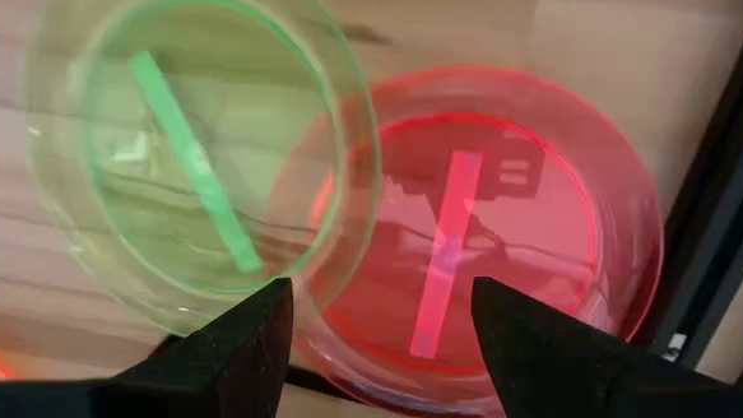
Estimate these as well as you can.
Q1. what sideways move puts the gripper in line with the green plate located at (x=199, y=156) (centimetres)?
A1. 8 cm left.

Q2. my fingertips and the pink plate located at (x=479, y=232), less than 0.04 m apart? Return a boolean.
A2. False

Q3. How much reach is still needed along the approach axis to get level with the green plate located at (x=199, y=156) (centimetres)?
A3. 9 cm.

